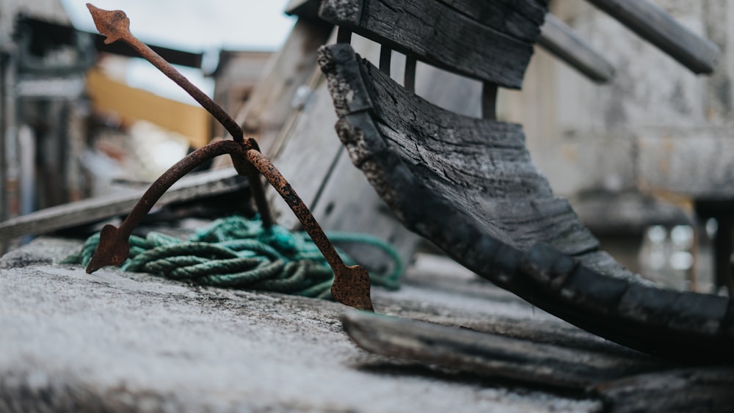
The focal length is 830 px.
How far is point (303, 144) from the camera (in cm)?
185.7
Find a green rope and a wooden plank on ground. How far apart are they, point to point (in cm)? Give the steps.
Green rope: at (244, 257), depth ≈ 139.2 cm
Wooden plank on ground: at (489, 351), depth ≈ 95.5 cm
Difference in the image plane ≈ 35.6 cm
Depth difference = 139.2 - 95.5 = 43.7 cm
Straight-line distance = √(difference in the image plane² + depth difference²) = √(35.6² + 43.7²) = 56.4 cm
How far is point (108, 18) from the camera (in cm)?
123.5
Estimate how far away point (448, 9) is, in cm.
127.8
